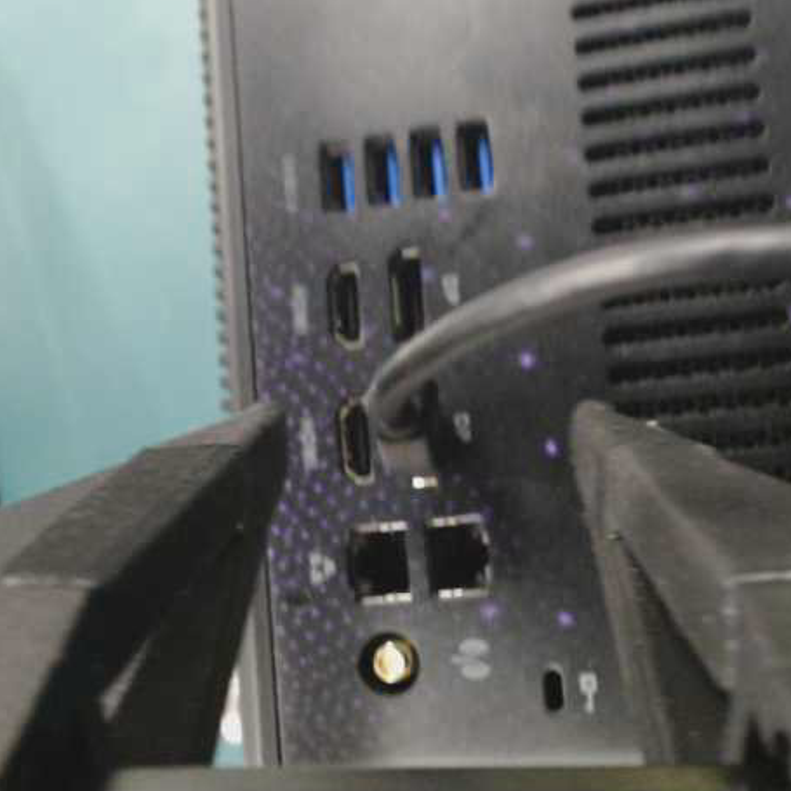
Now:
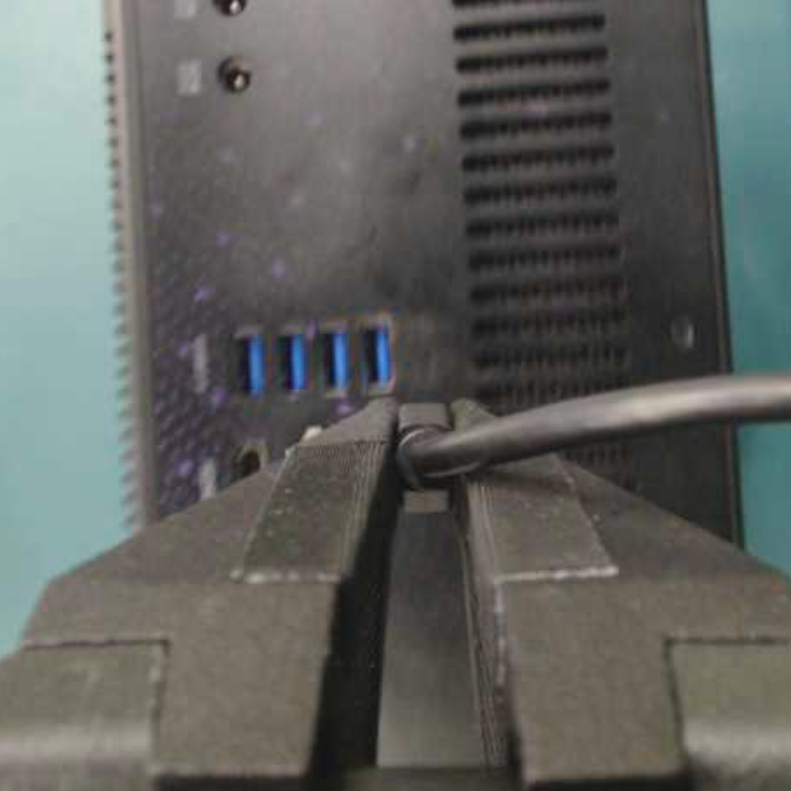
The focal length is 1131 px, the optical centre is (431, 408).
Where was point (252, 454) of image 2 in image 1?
[350, 275]
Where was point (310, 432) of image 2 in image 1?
[407, 246]
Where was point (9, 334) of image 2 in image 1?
[164, 294]
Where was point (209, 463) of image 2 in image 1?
[301, 286]
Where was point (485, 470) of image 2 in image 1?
on the gripper
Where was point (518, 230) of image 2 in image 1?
[632, 9]
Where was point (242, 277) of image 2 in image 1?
[333, 88]
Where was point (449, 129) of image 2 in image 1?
out of view
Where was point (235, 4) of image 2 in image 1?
out of view
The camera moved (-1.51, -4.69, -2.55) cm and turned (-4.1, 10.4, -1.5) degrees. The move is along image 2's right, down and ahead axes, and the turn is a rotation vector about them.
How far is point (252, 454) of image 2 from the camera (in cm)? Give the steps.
Same point in image 1: (350, 275)
Lens distortion: small
Without the rotation = (350, 275) rotated by (4.1, -10.4, 1.5) degrees = (141, 182)
Parallax in y = 182 - 454 = -272 px
Pixels from centre = 182 - 408 = -226 px
Depth = (focal length * move down - pixels from centre * move ahead) / parallax = (1131 * (-4.69) - (-226) * (-2.55)) / (-272) = (-5304.39 - 576.3) / (-272) = -5880.69 / (-272) = 21.6 cm
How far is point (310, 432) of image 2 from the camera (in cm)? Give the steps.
Same point in image 1: (407, 246)
Lens distortion: small
Without the rotation = (407, 246) rotated by (4.1, -10.4, 1.5) degrees = (202, 155)
Parallax in y = 155 - 432 = -277 px
Pixels from centre = 155 - 408 = -253 px
Depth = (focal length * move down - pixels from centre * move ahead) / parallax = (1131 * (-4.69) - (-253) * (-2.55)) / (-277) = (-5304.39 - 645.15) / (-277) = -5949.54 / (-277) = 21.5 cm
